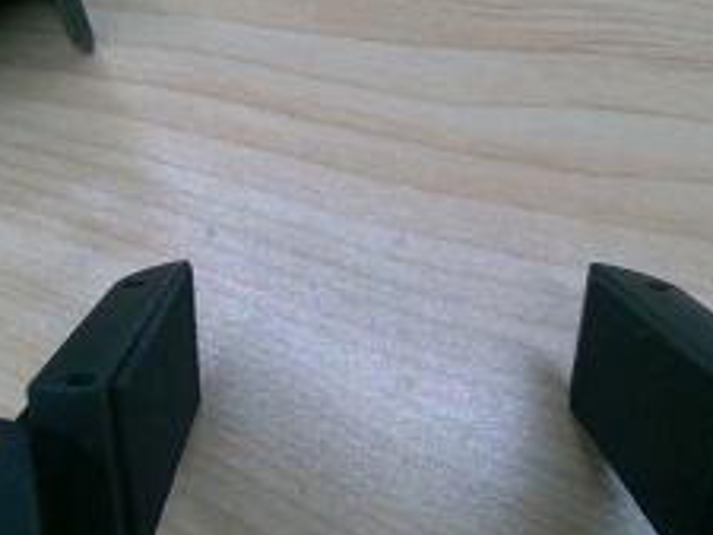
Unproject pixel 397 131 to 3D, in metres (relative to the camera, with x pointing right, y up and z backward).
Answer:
(0.008, 0.026, -0.133)

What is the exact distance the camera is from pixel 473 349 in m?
0.109

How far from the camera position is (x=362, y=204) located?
0.123m

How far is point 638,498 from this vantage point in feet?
0.256

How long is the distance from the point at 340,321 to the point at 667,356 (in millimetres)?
52

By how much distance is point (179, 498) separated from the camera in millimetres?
96

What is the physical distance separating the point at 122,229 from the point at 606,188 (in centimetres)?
8.7

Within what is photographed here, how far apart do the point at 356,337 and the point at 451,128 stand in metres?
0.048

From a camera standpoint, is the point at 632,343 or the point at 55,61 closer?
the point at 632,343

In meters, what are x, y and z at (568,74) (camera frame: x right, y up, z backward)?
(0.043, 0.039, -0.142)

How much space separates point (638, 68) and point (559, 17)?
0.020 m

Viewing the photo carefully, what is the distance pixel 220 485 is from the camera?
9.7 centimetres

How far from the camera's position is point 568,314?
0.113 meters

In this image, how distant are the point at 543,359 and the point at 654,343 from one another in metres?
0.034

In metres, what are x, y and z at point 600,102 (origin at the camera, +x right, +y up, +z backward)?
(0.048, 0.032, -0.138)

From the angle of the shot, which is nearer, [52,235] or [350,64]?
[52,235]

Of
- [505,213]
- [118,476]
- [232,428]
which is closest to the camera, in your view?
[118,476]

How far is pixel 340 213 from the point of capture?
0.401 ft

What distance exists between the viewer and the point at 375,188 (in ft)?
0.411

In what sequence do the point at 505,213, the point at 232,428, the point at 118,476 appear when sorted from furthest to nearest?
the point at 505,213
the point at 232,428
the point at 118,476

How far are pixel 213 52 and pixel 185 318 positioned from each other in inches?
2.98

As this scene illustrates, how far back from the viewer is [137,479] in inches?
2.60
